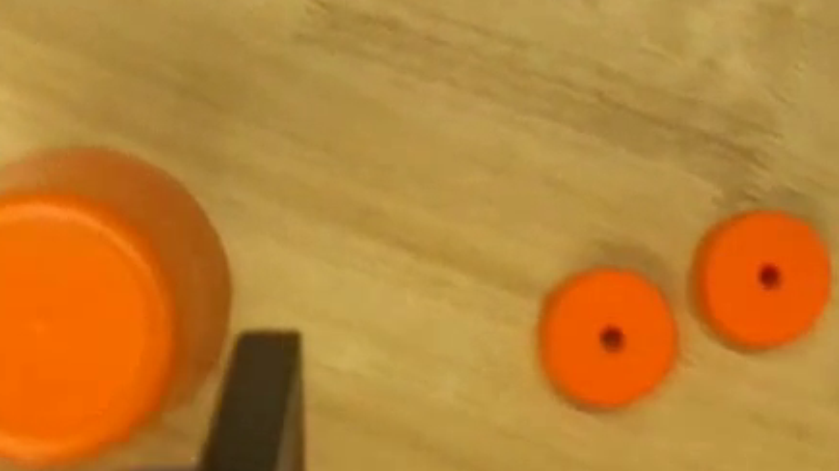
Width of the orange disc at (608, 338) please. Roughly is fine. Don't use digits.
Four centimetres

